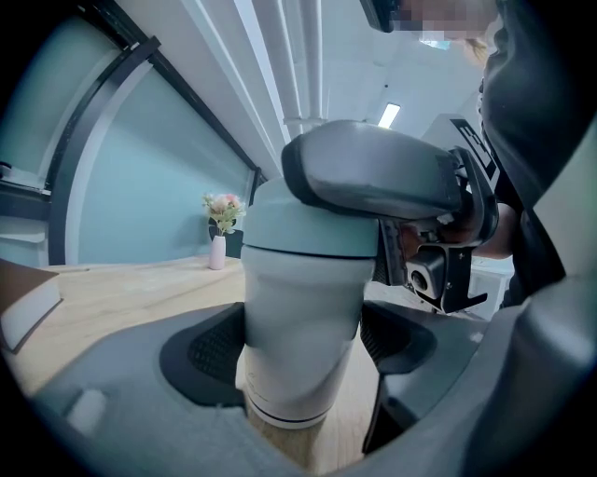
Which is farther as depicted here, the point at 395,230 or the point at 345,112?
the point at 345,112

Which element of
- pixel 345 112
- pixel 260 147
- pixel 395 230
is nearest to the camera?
pixel 395 230

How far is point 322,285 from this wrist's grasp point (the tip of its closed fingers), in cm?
6.6

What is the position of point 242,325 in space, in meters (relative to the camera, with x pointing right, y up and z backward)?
(-0.036, -0.057, -0.077)

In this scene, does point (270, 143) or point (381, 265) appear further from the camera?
point (270, 143)

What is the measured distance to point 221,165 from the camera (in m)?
1.168

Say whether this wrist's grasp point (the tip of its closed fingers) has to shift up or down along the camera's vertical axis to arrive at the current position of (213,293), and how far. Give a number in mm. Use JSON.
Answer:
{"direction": "down", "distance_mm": 84}

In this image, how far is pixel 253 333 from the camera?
6.9 centimetres

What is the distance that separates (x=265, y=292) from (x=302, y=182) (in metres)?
0.050

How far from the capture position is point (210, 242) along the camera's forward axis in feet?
3.822

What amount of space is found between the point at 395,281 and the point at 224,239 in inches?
21.27

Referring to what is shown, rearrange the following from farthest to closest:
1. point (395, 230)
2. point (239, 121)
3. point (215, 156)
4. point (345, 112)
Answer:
point (345, 112) → point (215, 156) → point (239, 121) → point (395, 230)

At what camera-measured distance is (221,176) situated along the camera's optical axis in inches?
47.29

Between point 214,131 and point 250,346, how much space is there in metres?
1.511

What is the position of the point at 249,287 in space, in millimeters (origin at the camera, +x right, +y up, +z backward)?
(-27, -27, -69)

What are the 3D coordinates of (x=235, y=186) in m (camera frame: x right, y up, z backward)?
(-0.730, 0.561, -1.467)

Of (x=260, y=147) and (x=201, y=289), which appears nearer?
(x=201, y=289)

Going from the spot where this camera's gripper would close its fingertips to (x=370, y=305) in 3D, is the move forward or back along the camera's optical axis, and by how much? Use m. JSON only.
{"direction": "back", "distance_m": 0.035}

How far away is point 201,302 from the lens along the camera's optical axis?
23.9 centimetres

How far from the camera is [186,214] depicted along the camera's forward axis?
86.7 cm

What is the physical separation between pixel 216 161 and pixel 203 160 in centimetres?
16.8

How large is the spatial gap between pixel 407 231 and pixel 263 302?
14.2cm

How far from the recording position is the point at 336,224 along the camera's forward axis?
0.051 m

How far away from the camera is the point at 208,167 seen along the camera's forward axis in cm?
101.2

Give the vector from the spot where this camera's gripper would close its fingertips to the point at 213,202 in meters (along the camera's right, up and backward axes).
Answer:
(-0.345, 0.184, -0.379)

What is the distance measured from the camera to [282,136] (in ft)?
4.643

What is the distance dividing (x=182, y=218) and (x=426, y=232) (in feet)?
3.989
